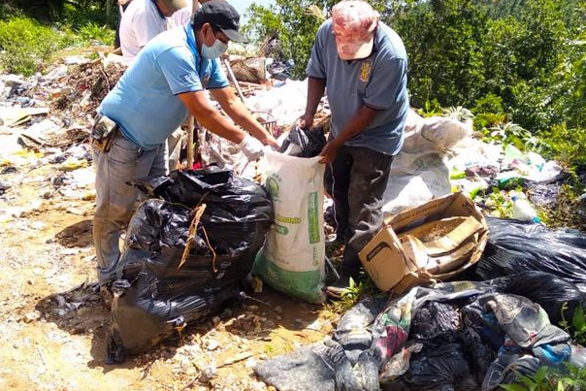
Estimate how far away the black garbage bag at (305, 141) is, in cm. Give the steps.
Edges: (282, 142), (325, 141)
Real span ≈ 25.0 cm
Span in the image = sqrt((325 - 282)^2 + (142 - 141)^2) = 43 px
Focal length ≈ 550 px
Depth = focal length * real span / span in the image = 550 * 25.0 / 43 = 319.8 cm
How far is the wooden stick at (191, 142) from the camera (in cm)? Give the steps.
Edges: (191, 116), (190, 169)
Real span ≈ 32.4 cm
Span in the image = sqrt((191 - 190)^2 + (169 - 116)^2) = 53 px
Depth = focal length * real span / span in the image = 550 * 32.4 / 53 = 336.2 cm
